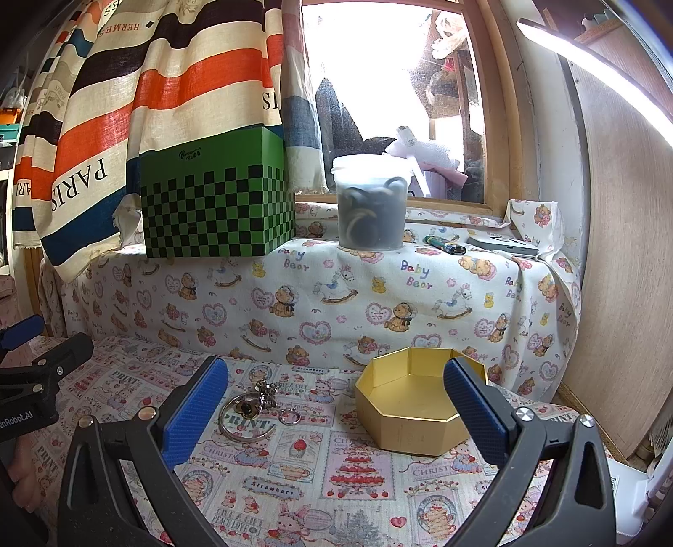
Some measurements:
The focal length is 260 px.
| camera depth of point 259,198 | 23 cm. |
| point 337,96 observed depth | 61 cm. |
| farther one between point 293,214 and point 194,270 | Point 293,214. |
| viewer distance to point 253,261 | 27 cm. |
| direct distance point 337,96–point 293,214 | 52 cm. |
